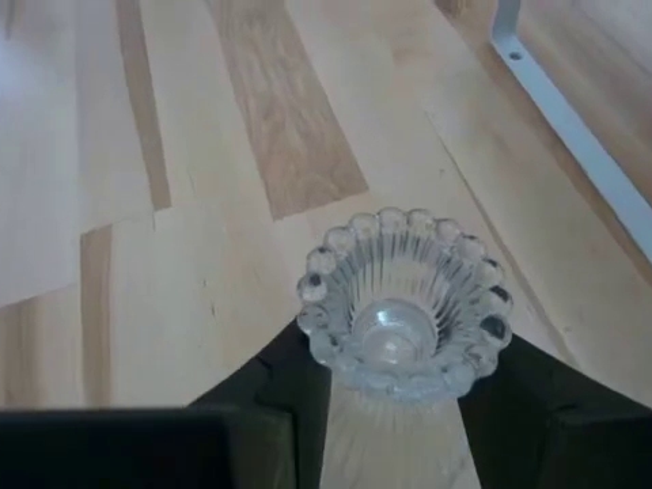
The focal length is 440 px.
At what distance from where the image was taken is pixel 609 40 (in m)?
0.25

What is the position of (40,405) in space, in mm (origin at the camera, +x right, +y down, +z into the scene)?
(-108, 61, 171)

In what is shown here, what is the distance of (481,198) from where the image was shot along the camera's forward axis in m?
0.20

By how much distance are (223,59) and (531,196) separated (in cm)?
19.2

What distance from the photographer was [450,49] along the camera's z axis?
250 mm

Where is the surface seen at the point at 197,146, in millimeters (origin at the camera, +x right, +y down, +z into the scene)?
(-66, -51, 232)

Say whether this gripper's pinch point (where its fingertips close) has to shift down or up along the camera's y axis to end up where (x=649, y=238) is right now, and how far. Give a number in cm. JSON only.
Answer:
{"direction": "up", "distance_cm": 2.1}

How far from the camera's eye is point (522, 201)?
0.630 feet

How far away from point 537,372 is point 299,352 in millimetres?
39

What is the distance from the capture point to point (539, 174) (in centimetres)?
19.9

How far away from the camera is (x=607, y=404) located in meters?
0.06

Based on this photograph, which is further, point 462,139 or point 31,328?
point 462,139

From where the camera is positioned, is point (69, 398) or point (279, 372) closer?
point (279, 372)

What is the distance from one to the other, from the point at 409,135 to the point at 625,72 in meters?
0.13

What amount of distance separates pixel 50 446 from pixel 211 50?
0.897 ft

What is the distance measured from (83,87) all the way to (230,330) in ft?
0.62

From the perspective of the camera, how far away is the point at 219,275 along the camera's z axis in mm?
191

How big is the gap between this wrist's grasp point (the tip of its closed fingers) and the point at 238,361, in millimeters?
84

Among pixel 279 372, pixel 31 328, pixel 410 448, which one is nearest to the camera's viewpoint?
pixel 279 372

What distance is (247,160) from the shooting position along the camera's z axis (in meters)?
0.22

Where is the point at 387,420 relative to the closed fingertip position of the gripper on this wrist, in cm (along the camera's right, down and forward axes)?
(0.5, 4.3, 4.4)

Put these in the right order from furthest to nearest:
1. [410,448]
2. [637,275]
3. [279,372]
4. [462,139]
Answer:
[462,139], [637,275], [410,448], [279,372]

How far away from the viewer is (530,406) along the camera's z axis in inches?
2.48

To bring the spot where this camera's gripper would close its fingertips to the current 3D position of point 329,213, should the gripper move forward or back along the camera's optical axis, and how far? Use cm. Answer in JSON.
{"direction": "forward", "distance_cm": 9.2}

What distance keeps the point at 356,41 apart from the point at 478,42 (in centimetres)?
7.2

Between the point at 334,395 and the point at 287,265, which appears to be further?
the point at 287,265

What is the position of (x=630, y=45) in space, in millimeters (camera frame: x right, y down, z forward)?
(176, -115, 242)
